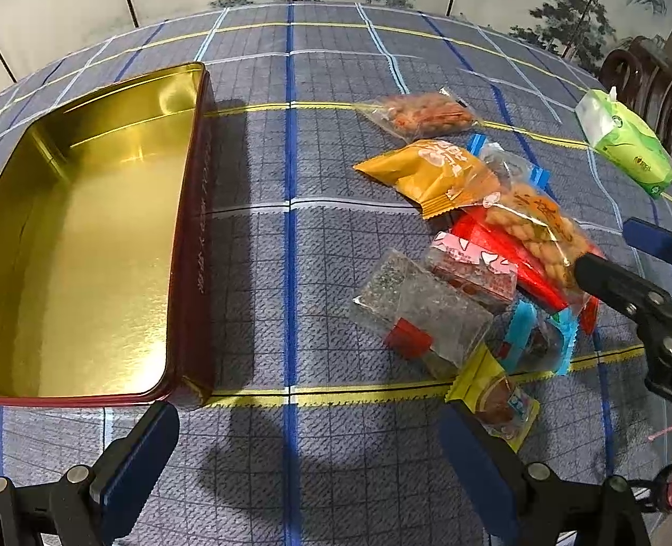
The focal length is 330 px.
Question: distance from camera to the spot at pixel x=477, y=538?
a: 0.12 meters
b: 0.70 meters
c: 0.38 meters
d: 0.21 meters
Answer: a

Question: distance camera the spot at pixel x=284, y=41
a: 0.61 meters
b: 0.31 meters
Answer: b

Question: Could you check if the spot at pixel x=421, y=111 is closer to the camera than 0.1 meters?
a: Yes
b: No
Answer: b

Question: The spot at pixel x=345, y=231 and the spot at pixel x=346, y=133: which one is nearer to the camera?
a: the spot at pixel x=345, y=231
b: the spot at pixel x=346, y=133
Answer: a

